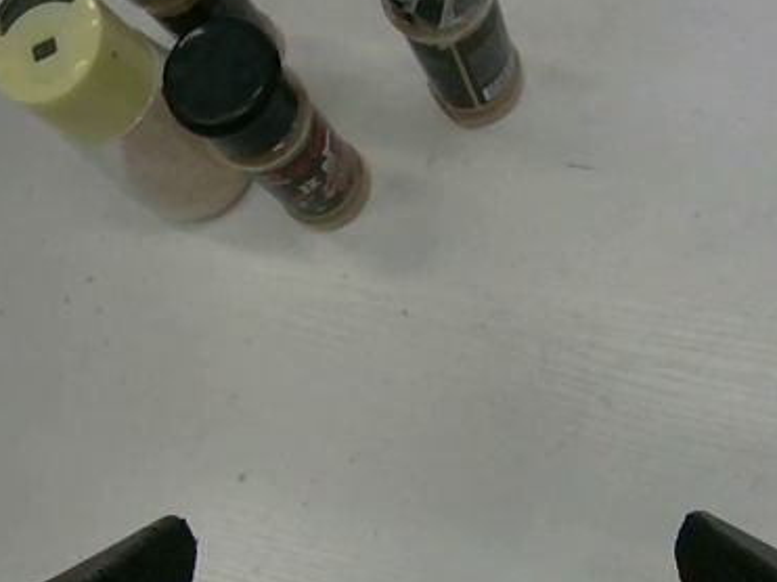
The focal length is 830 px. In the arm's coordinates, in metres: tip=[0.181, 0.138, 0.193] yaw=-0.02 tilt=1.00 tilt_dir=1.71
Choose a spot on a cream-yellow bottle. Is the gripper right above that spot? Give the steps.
Cream-yellow bottle: pixel (65, 57)
Going straight down, the gripper lands at: (549, 509)
Error right in the image ≈ -0.146 m
Error up in the image ≈ 0.149 m
Image right, in the arm's axes = (cos(yaw), sin(yaw)) = (cos(-0.02), sin(-0.02)) = (1.000, -0.020)
Image up, in the arm's axes = (-sin(yaw), cos(yaw)) = (0.020, 1.000)
Move = error right × image right + error up × image up = -0.146 × (1.000, -0.020) + 0.149 × (0.020, 1.000) = (-0.143, 0.152) m
Target = tip + move = (0.181, 0.138) + (-0.143, 0.152) = (0.038, 0.290) m
Length of the move = √((-0.143)² + 0.152²) = 0.209 m
Lined up (within 0.02 m)? 0.209 ≥ 0.02, so no
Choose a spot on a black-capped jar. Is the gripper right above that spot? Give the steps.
Black-capped jar: pixel (229, 88)
Going straight down, the gripper lands at: (549, 509)
Error right in the image ≈ -0.087 m
Error up in the image ≈ 0.131 m
Image right, in the arm's axes = (cos(yaw), sin(yaw)) = (cos(-0.02), sin(-0.02)) = (1.000, -0.020)
Image up, in the arm's axes = (-sin(yaw), cos(yaw)) = (0.020, 1.000)
Move = error right × image right + error up × image up = -0.087 × (1.000, -0.020) + 0.131 × (0.020, 1.000) = (-0.084, 0.133) m
Target = tip + move = (0.181, 0.138) + (-0.084, 0.133) = (0.097, 0.271) m
Length of the move = √((-0.084)² + 0.133²) = 0.157 m
Lined up (within 0.02 m)? 0.157 ≥ 0.02, so no
